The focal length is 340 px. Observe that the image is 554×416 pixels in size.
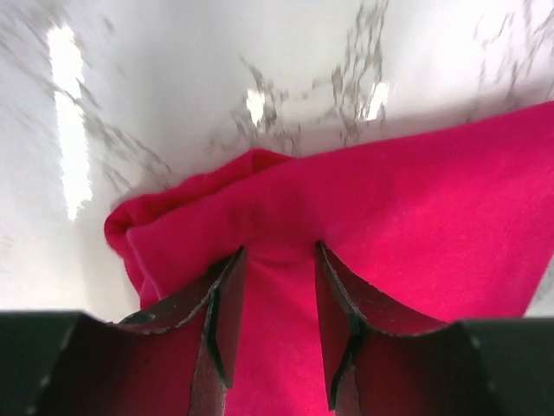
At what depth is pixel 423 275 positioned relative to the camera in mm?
192

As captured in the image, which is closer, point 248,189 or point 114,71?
point 114,71

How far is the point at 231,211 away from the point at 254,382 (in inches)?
3.83

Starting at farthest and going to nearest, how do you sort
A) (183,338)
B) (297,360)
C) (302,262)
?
(297,360) → (302,262) → (183,338)

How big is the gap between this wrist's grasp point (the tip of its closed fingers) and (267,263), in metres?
0.008

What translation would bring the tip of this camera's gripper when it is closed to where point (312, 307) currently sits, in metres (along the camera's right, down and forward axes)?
(0.017, 0.031, 0.023)

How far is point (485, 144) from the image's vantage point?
16.4 cm

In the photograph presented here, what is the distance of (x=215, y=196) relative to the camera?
0.131m

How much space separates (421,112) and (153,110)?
0.113 m

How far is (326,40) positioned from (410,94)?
47 mm

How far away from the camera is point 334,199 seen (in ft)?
0.480

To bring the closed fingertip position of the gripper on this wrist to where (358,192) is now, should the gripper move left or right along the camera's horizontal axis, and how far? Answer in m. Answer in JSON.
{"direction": "right", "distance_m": 0.036}

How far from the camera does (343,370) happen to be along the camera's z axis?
7.9 centimetres

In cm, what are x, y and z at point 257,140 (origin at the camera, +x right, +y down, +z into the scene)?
(-1.0, -2.7, 13.4)

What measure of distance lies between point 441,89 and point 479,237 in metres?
0.094

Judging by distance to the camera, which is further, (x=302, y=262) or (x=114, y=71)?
(x=302, y=262)

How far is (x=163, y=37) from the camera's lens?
10.6 centimetres

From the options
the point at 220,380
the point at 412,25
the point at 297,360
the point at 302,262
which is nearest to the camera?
the point at 220,380

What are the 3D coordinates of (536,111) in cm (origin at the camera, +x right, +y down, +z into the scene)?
(12.3, -4.7, 16.2)

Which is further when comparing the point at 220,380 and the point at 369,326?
the point at 220,380

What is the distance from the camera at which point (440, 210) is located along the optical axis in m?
0.174

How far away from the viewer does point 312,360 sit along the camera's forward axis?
0.605 ft

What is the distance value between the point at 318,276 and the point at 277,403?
9.7 centimetres

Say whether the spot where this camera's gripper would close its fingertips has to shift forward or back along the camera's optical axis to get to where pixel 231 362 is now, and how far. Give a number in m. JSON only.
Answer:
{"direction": "back", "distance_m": 0.041}

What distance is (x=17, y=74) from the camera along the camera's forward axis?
99mm

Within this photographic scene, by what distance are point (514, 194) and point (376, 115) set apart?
0.103 m

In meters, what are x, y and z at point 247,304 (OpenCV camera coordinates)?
(-0.016, 0.044, 0.157)
